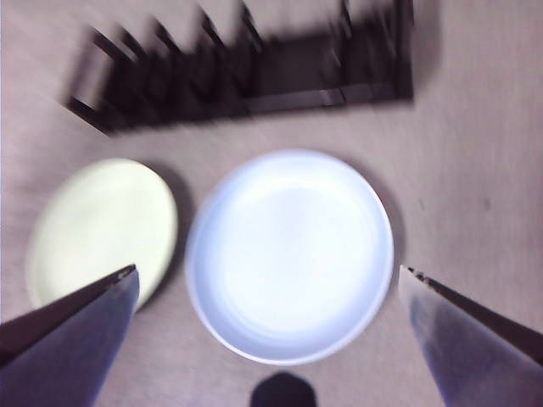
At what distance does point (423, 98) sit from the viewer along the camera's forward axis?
0.388m

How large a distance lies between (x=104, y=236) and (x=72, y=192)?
73 mm

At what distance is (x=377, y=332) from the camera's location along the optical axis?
328mm

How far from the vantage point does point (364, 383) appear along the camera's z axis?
32.0 centimetres

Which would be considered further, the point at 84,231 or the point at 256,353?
the point at 84,231

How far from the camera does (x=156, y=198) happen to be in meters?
0.453

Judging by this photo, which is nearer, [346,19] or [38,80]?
[346,19]

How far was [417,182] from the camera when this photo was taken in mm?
360

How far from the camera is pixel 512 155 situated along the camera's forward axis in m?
0.340

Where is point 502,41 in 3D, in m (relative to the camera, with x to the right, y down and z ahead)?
(0.222, -0.159, 0.380)

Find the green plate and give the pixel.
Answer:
[102, 224]

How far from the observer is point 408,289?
0.112 m

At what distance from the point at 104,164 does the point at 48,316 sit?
0.440 m

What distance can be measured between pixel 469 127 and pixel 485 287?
14.8 cm

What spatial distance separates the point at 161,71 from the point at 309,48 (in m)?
0.196

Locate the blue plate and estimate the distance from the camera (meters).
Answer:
(288, 254), 0.379 meters

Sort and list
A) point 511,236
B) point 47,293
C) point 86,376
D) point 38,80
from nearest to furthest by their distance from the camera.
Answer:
point 86,376, point 511,236, point 47,293, point 38,80

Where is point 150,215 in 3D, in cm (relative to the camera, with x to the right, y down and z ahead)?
(-15.2, 1.6, 45.5)

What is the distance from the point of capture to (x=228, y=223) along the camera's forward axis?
1.362 ft
